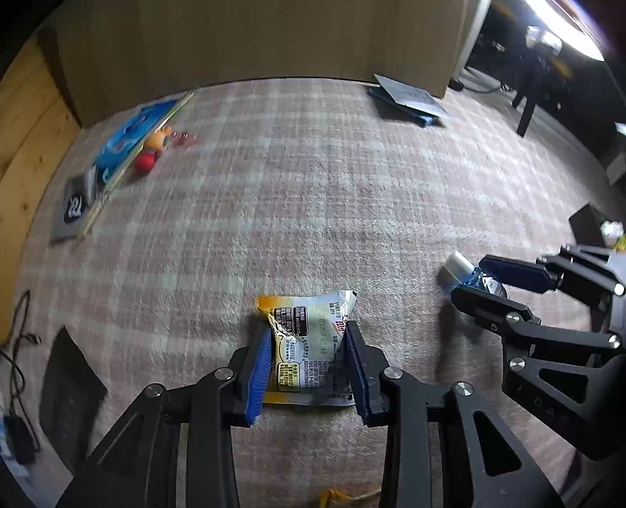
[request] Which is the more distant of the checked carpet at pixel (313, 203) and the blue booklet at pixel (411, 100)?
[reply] The blue booklet sits farther back.
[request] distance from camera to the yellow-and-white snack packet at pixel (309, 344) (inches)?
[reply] 3.7 in or so.
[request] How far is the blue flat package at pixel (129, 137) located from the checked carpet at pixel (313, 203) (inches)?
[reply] Roughly 7.1 in in a straight line.
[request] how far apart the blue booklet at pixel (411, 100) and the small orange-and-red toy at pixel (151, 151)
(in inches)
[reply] It's about 7.8 in.
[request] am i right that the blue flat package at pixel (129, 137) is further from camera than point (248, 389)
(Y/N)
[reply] Y
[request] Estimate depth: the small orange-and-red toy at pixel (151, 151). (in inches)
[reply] The small orange-and-red toy at pixel (151, 151) sits about 5.3 in away.
